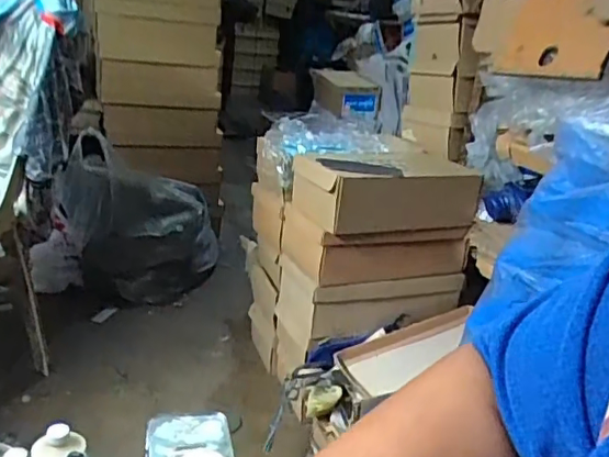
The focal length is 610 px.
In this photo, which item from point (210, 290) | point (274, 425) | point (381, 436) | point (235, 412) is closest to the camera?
point (381, 436)

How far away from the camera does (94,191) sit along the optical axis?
1604 millimetres

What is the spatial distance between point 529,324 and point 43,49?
3.159 ft

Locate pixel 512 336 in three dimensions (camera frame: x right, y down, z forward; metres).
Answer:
(0.104, 0.054, 0.305)

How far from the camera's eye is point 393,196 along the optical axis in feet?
3.462

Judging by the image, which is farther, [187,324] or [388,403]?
[187,324]

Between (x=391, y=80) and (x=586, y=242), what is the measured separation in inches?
59.61

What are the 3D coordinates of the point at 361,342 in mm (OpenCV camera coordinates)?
(105, 210, 1129)

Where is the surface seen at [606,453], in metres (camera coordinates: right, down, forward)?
(0.087, 0.065, 0.177)

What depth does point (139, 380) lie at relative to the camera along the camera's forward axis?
4.169ft

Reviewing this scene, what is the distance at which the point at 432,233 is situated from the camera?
3.728ft

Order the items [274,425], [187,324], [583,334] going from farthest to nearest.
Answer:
1. [187,324]
2. [274,425]
3. [583,334]

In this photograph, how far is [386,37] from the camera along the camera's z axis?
2403 millimetres

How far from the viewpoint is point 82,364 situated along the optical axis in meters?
1.281

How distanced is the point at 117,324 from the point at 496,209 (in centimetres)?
88.6

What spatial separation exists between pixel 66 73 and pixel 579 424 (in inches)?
40.08

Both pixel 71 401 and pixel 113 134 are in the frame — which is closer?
pixel 71 401

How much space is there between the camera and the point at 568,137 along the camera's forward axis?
72.9 cm

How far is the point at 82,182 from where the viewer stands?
1.597 meters

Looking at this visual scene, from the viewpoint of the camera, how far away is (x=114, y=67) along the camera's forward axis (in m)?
1.732

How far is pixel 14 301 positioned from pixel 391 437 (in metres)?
1.420

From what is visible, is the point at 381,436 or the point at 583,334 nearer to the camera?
the point at 583,334

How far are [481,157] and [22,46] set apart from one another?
86.9 centimetres
